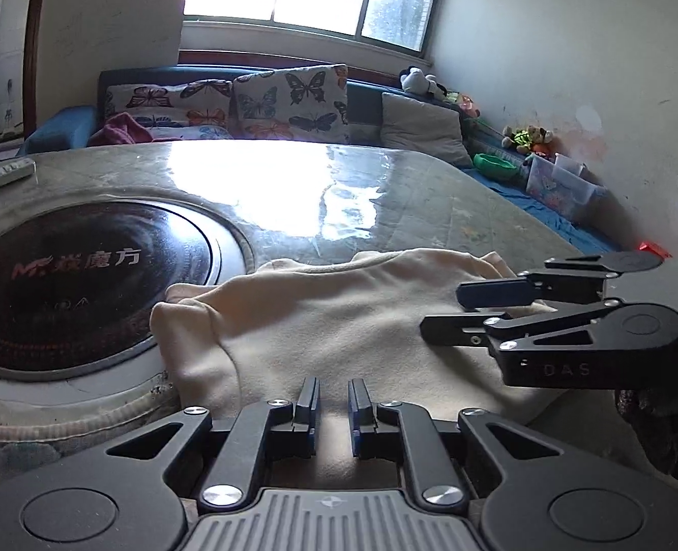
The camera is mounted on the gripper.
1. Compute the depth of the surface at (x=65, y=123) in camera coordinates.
104.7 centimeters
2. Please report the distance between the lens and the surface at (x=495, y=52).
225.8 centimeters
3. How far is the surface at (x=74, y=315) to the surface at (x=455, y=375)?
23.3 centimeters
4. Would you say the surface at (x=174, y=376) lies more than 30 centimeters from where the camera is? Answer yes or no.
no
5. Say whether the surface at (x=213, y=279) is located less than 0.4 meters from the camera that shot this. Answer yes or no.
yes
